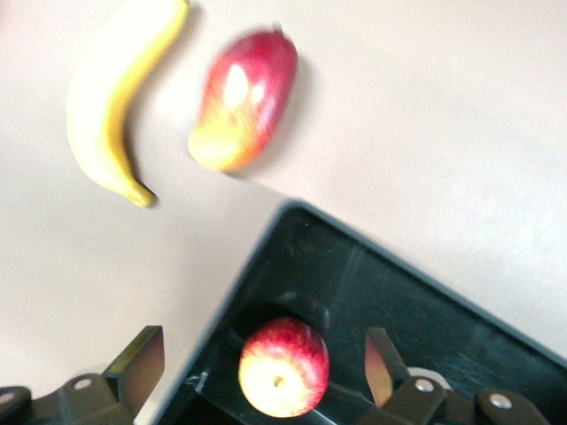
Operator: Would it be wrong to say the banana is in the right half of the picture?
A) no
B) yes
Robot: B
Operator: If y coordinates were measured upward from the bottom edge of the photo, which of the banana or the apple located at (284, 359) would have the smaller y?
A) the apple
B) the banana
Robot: A
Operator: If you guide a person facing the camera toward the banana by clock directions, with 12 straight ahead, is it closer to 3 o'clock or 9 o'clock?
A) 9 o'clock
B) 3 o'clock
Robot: B
